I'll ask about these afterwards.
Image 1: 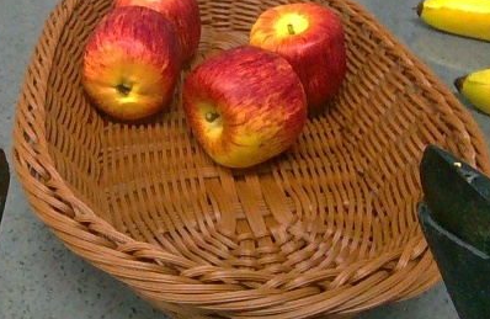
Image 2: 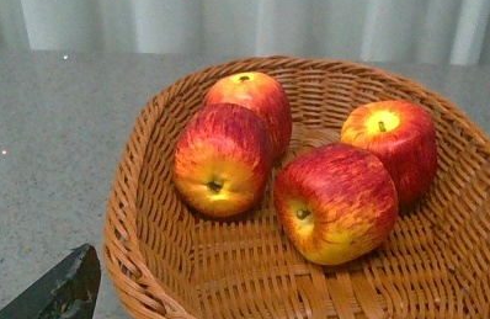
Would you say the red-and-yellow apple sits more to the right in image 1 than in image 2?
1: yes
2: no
2
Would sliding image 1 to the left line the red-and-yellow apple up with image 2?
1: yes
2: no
2
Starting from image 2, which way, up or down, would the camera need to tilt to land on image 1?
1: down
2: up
1
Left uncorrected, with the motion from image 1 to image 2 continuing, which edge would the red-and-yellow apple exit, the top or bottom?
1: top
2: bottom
2
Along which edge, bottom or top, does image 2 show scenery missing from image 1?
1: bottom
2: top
2
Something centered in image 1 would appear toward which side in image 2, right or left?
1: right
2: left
1
